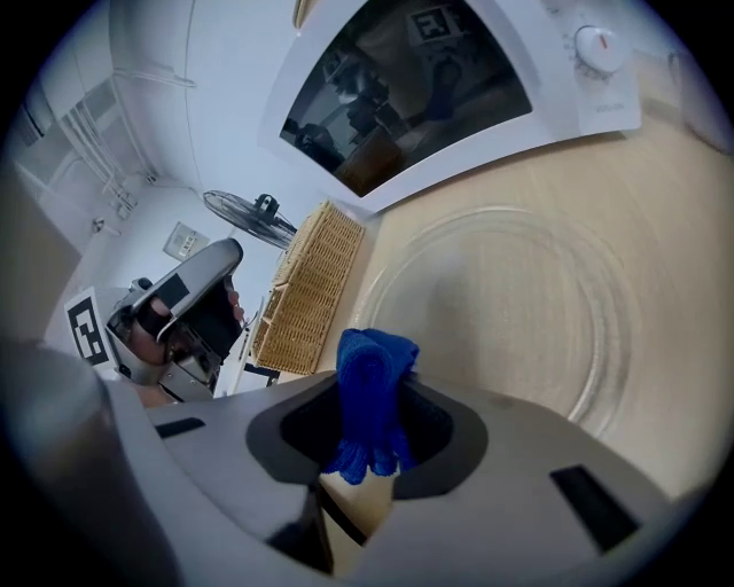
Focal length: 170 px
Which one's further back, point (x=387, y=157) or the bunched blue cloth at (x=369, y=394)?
point (x=387, y=157)

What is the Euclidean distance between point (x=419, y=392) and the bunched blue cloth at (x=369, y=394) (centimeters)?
2.8

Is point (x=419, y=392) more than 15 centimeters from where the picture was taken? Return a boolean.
False

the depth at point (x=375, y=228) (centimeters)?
31.9

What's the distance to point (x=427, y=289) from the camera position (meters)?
0.171

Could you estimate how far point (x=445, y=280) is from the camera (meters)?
0.159

